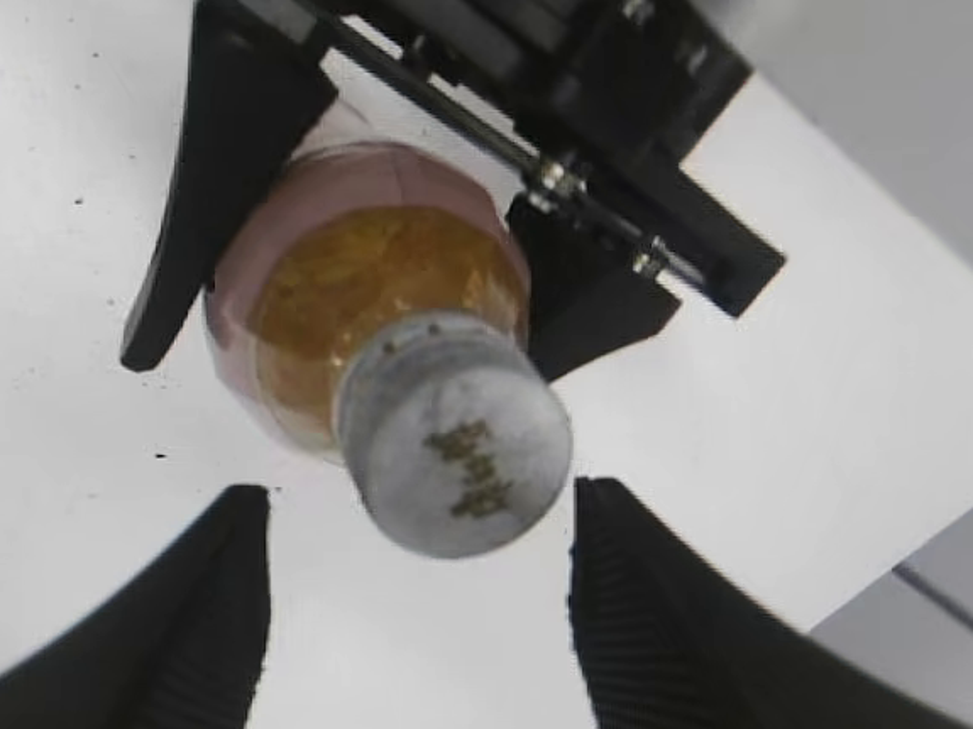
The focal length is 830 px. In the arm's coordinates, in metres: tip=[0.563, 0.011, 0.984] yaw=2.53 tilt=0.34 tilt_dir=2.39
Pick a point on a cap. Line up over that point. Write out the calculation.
Cap: pixel (457, 445)
Where the gripper would land: (223, 193)
Error right in the picture ≈ -0.001 m
Error up in the picture ≈ 0.025 m, after correcting for the viewing angle (in raw pixels, the point is below the landing spot)
Picture right, in the arm's axes = (cos(yaw), sin(yaw)) = (cos(2.53), sin(2.53)) = (-0.819, 0.574)
Picture up, in the arm's axes = (-sin(yaw), cos(yaw)) = (-0.574, -0.819)
Move = error right × picture right + error up × picture up = -0.001 × (-0.819, 0.574) + 0.025 × (-0.574, -0.819) = (-0.014, -0.021) m
Goal = tip + move = (0.563, 0.011) + (-0.014, -0.021) = (0.549, -0.010) m
Distance to move = √((-0.014)² + (-0.021)²) = 0.025 m
Lined up before the move (within 0.02 m)? 0.025 ≥ 0.02, so no
